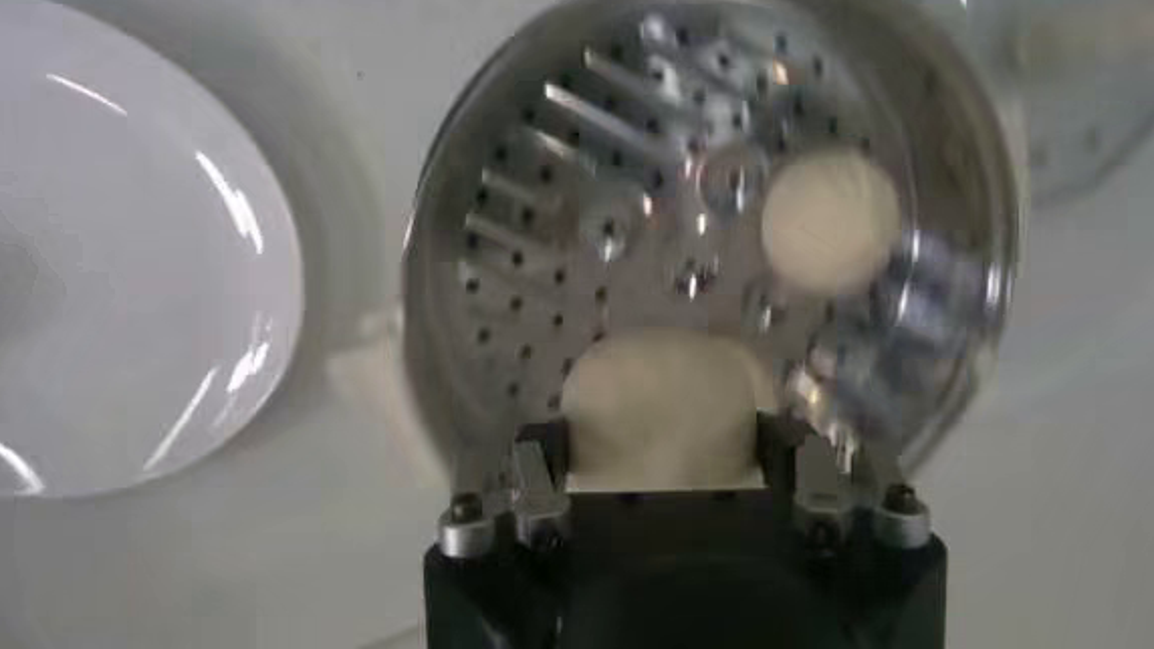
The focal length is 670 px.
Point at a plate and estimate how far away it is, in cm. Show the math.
Location: (120, 250)
Edge pixels: (151, 49), (151, 478)
Size in the image = 478 - 49 = 429 px
True size ≈ 27.3 cm
Depth = focal length × true size / size in the image = 670 × 27.3 / 429 = 42.6 cm
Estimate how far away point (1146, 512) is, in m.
0.58
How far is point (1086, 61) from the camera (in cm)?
56.4
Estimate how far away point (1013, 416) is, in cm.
67.3
